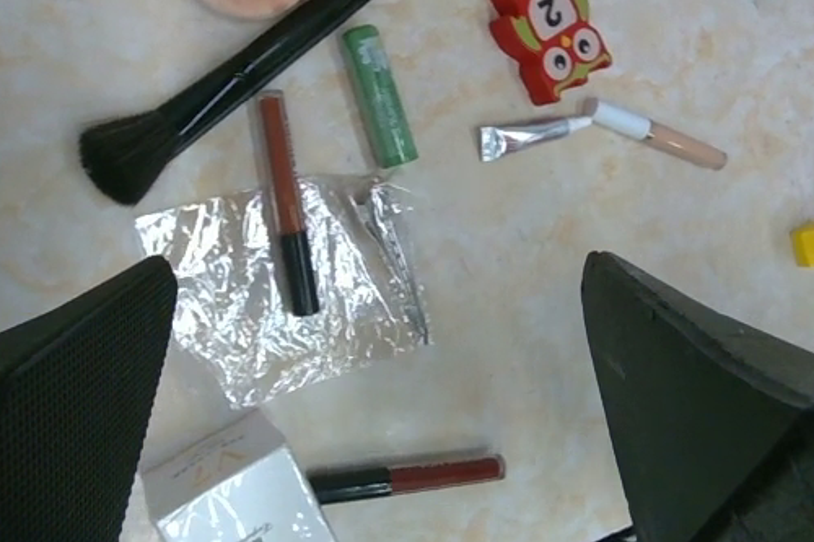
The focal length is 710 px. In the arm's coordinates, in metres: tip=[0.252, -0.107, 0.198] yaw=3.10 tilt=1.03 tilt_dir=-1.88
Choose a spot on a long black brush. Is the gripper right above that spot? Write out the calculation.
Long black brush: pixel (129, 147)
Going straight down, the gripper lands at: (217, 262)
Gap right in the image ≈ -0.040 m
Gap up in the image ≈ 0.047 m
Image right, in the arm's axes = (cos(yaw), sin(yaw)) = (cos(3.10), sin(3.10)) = (-0.999, 0.042)
Image up, in the arm's axes = (-sin(yaw), cos(yaw)) = (-0.042, -0.999)
Move = gap right × image right + gap up × image up = -0.040 × (-0.999, 0.042) + 0.047 × (-0.042, -0.999) = (0.038, -0.049) m
Goal = tip + move = (0.252, -0.107) + (0.038, -0.049) = (0.290, -0.156) m
Length of the move = √(0.038² + (-0.049)²) = 0.062 m
Lined up (within 0.02 m)? 0.062 ≥ 0.02, so no
